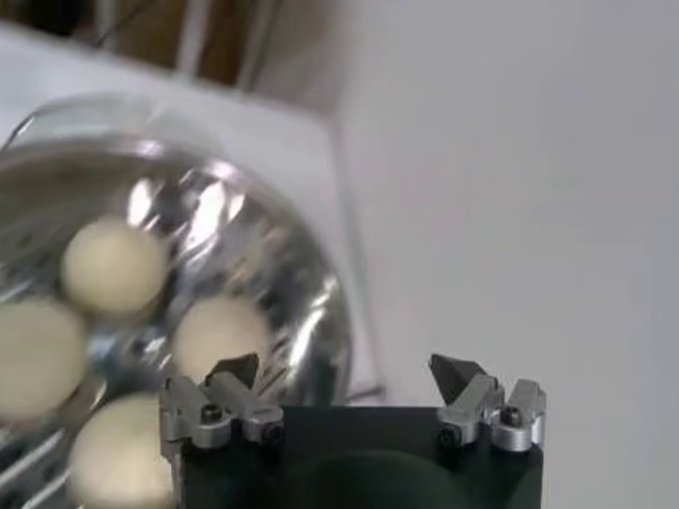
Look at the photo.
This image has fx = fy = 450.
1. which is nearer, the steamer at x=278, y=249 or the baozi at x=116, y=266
The baozi.
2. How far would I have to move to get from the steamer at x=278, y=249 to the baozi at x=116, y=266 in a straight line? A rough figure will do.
About 5 in.
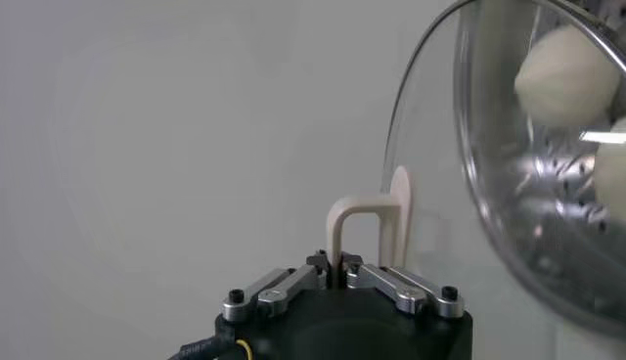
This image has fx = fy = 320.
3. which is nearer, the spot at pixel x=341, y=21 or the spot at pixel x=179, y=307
The spot at pixel x=341, y=21.
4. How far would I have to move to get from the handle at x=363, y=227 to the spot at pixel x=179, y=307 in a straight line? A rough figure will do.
About 15 in.
